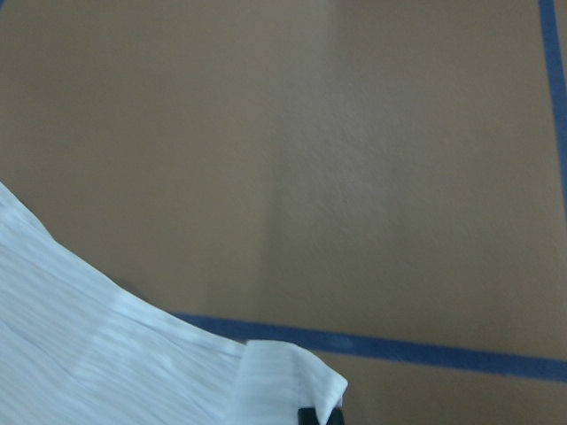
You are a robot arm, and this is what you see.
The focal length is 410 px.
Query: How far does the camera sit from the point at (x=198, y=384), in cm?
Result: 20.4 cm.
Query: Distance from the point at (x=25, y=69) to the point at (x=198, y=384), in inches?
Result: 9.8 in.
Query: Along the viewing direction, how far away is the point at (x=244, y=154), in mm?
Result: 250 mm.
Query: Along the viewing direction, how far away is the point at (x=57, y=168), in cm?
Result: 25.7 cm.
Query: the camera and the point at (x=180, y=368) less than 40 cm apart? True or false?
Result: True.
